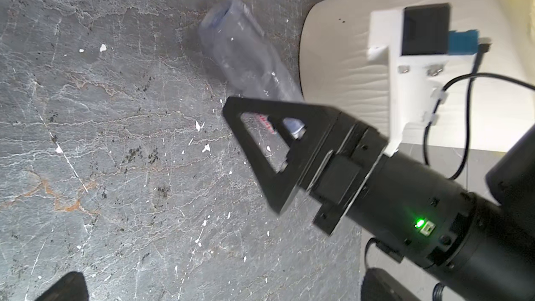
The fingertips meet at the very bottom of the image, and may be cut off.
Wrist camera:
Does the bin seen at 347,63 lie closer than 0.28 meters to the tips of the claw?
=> no
